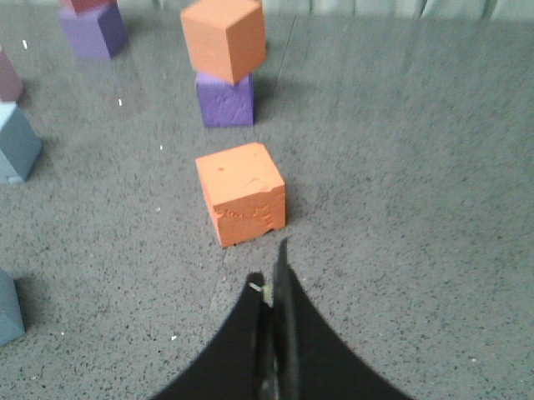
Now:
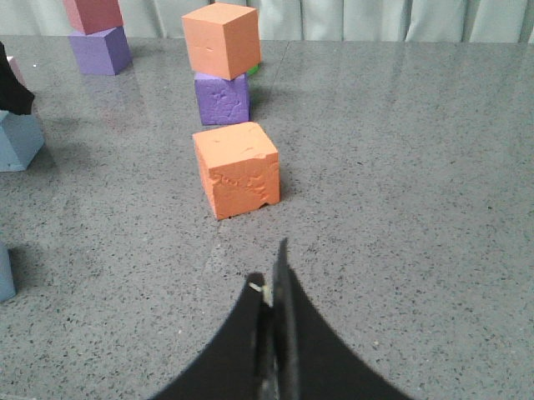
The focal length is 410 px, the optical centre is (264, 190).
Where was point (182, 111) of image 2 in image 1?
[183, 108]
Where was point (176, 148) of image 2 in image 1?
[178, 157]
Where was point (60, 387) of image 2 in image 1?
out of view
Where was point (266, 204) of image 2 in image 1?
[272, 230]
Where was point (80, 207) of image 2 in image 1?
[83, 230]
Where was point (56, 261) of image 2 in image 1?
[62, 294]
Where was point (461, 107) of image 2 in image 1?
[478, 107]
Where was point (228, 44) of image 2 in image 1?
[231, 50]
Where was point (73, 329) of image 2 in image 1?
[84, 373]
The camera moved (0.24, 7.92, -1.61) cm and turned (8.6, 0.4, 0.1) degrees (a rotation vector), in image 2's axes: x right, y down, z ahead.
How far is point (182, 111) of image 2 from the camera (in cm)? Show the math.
Match in image 1: (183, 108)
Lens distortion: small
Corrected for the turn = (183, 108) rotated by (-8.6, -0.4, -0.1) degrees = (181, 171)
Parallax in y = 171 - 111 = 60 px
Pixels from centre = 171 - 190 = -19 px
Depth = (focal length · move down - pixels from centre · move ahead) / parallax = (410 · 7.92 - (-19) · (-1.61)) / 60 = (3247.2 - 30.59) / 60 = 3216.61 / 60 = 53.6 cm
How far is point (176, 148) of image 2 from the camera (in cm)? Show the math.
Match in image 1: (178, 157)
Lens distortion: small
Corrected for the turn = (178, 157) rotated by (-8.6, -0.4, -0.1) degrees = (175, 219)
Parallax in y = 219 - 148 = 71 px
Pixels from centre = 219 - 190 = 29 px
Depth = (focal length · move down - pixels from centre · move ahead) / parallax = (410 · 7.92 - 29 · (-1.61)) / 71 = (3247.2 - (-46.69)) / 71 = 3293.89 / 71 = 46.4 cm
